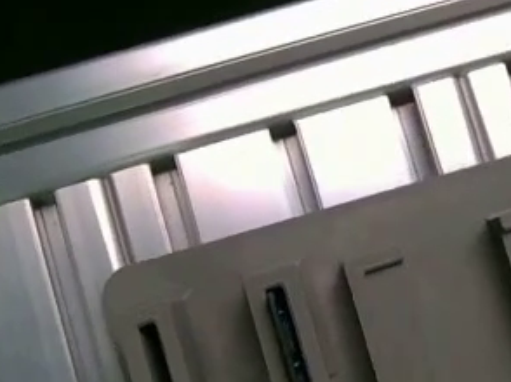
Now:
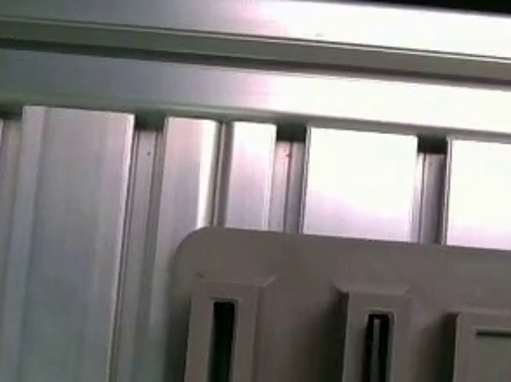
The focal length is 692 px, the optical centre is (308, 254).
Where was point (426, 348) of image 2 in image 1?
[335, 299]
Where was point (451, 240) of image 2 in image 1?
[327, 203]
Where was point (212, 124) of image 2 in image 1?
[96, 181]
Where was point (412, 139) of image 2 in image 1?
[265, 132]
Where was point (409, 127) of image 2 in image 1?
[257, 123]
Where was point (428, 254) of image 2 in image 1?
[310, 222]
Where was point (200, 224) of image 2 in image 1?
[116, 267]
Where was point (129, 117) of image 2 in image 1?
[25, 201]
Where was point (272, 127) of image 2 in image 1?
[144, 166]
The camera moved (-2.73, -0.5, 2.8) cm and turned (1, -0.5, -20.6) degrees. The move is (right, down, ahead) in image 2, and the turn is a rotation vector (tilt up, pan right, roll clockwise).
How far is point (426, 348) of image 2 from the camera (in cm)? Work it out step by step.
Match in image 1: (335, 299)
Lens distortion: small
Without the rotation = (335, 299) rotated by (-1, 0.5, 20.6) degrees = (321, 319)
Shift in x = 321 - 426 = -105 px
Pixels from centre = 321 - 308 = 13 px
Depth = (focal length * move right - pixels from centre * move ahead) / shift = (692 * (-2.73) - 13 * 2.8) / (-105) = (-1889.16 - 36.4) / (-105) = -1925.56 / (-105) = 18.3 cm
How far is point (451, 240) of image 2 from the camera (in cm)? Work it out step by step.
Match in image 1: (327, 203)
Lens distortion: small
Without the rotation = (327, 203) rotated by (-1, 0.5, 20.6) degrees = (347, 226)
Shift in x = 347 - 451 = -104 px
Pixels from centre = 347 - 308 = 39 px
Depth = (focal length * move right - pixels from centre * move ahead) / shift = (692 * (-2.73) - 39 * 2.8) / (-104) = (-1889.16 - 109.2) / (-104) = -1998.36 / (-104) = 19.2 cm
